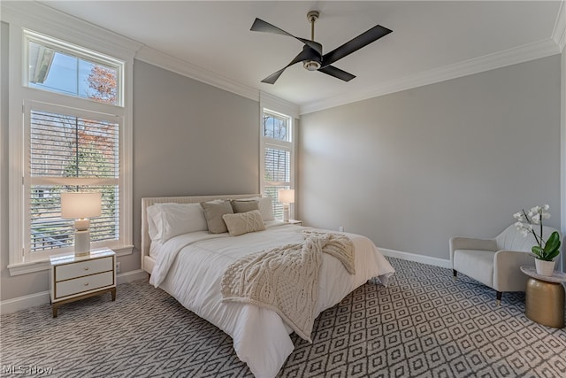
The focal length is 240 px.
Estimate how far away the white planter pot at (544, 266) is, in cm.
229.9
